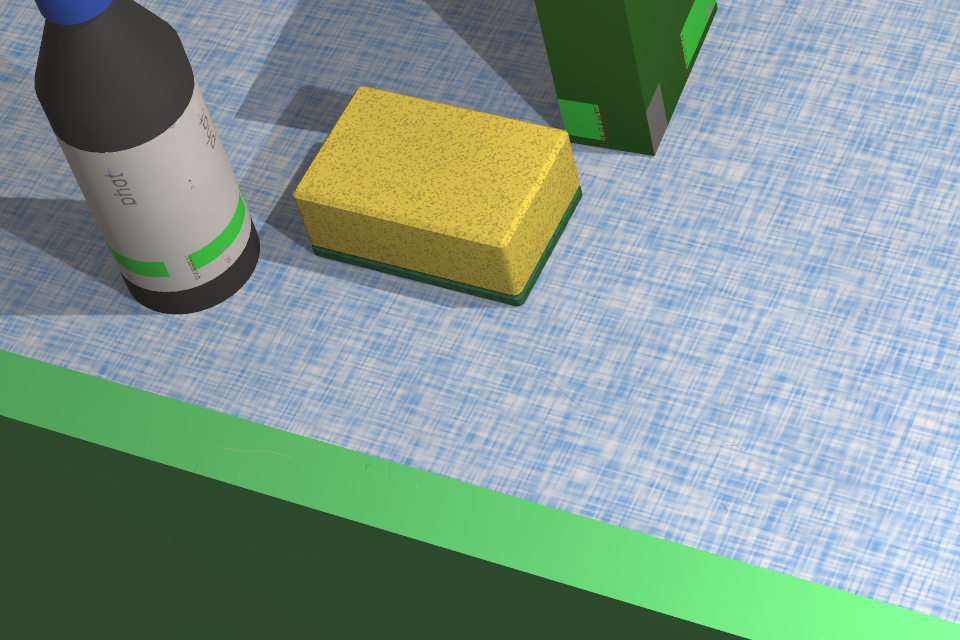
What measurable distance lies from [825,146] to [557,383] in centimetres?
15.2

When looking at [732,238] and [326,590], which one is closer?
[326,590]

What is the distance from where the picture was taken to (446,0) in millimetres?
1108

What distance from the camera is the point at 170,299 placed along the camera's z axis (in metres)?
1.017

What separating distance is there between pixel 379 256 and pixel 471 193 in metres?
0.051

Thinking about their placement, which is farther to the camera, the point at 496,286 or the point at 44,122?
the point at 44,122

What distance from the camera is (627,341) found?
0.973 m

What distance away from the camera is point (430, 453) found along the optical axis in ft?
3.141

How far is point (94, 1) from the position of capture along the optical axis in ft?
2.984

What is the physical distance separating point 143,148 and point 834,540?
295mm

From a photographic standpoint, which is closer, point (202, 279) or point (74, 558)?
point (74, 558)

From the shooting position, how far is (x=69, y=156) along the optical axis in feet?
3.158

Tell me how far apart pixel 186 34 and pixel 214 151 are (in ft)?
0.521

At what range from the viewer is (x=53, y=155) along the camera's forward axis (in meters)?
1.094

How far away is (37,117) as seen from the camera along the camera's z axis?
1.110m

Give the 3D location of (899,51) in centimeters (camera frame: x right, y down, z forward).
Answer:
(17.3, -11.1, 103.9)

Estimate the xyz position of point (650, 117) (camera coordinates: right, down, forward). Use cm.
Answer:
(6.9, -8.2, 101.4)
